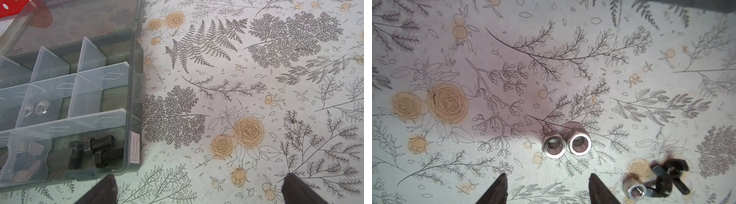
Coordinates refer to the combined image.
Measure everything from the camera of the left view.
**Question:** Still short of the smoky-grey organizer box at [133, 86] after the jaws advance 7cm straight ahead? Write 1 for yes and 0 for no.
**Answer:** 1

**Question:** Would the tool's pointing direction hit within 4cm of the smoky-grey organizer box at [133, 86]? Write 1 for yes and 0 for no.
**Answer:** 0

